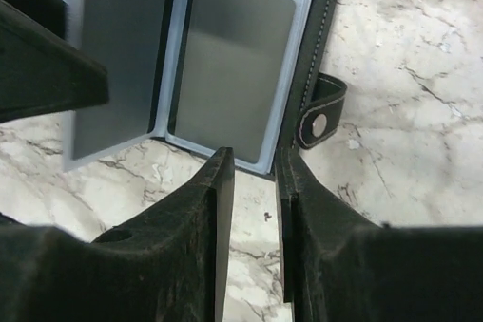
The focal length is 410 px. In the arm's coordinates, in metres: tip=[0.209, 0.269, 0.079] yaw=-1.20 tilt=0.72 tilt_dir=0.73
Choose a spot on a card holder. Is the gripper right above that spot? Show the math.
Card holder: pixel (202, 29)
Going straight down, the gripper lands at: (294, 119)
Gap right in the picture ~ -0.045 m
Gap up in the picture ~ 0.043 m
Picture right, in the arm's axes = (cos(yaw), sin(yaw)) = (cos(-1.20), sin(-1.20)) = (0.362, -0.932)
Picture up, in the arm's axes = (-sin(yaw), cos(yaw)) = (0.932, 0.362)
Move = gap right * picture right + gap up * picture up = -0.045 * (0.362, -0.932) + 0.043 * (0.932, 0.362) = (0.024, 0.058) m
New position = tip + move = (0.209, 0.269) + (0.024, 0.058) = (0.233, 0.327) m
Distance to move = sqrt(0.024**2 + 0.058**2) = 0.063 m
Lined up (within 0.02 m)? 0.063 >= 0.02, so no
